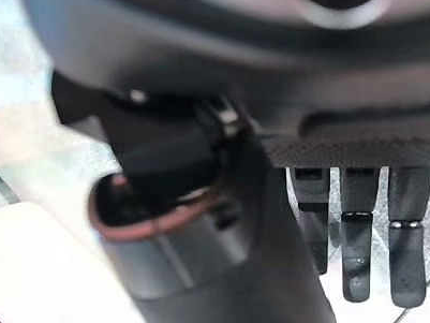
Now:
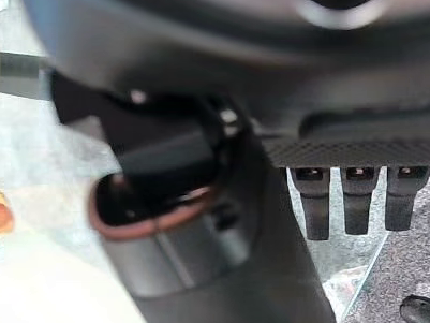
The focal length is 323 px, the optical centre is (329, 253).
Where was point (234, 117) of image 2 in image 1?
on the gripper
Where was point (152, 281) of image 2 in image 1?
on the gripper
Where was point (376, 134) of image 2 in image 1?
on the gripper
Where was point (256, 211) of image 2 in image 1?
on the gripper
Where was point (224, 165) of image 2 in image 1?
on the gripper
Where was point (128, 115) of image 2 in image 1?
on the gripper
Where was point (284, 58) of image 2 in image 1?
on the gripper
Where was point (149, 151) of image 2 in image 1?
on the gripper
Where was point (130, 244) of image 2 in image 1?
on the gripper
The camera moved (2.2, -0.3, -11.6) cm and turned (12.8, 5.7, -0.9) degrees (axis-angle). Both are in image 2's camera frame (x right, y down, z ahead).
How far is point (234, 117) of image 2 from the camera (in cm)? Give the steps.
Same point in image 1: it moves with the camera, so can't triangulate
Estimated depth: about 6.2 cm
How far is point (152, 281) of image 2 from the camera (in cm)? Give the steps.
Same point in image 1: it moves with the camera, so can't triangulate
Estimated depth: about 6.8 cm
